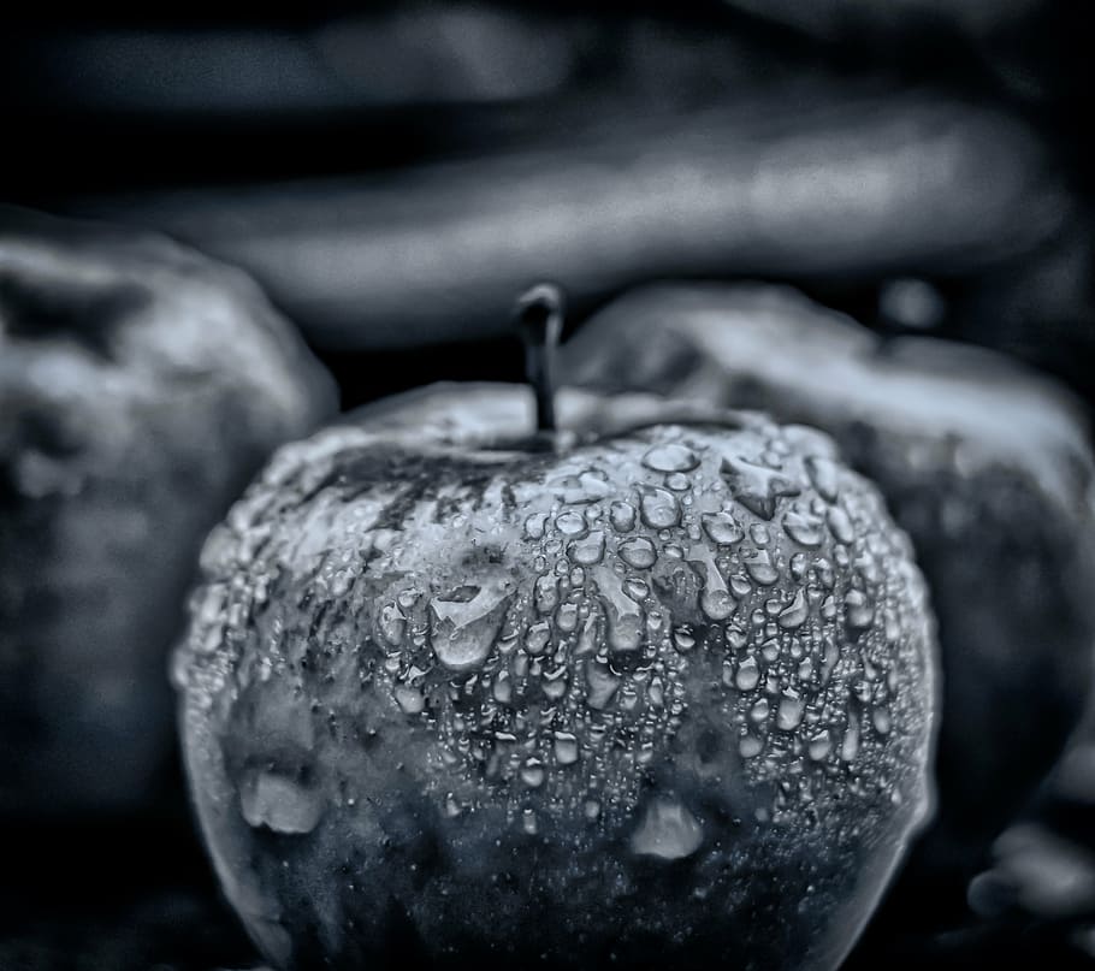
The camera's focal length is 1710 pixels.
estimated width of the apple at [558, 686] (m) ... 0.07
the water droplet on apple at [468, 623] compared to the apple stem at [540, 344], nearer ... water droplet on apple
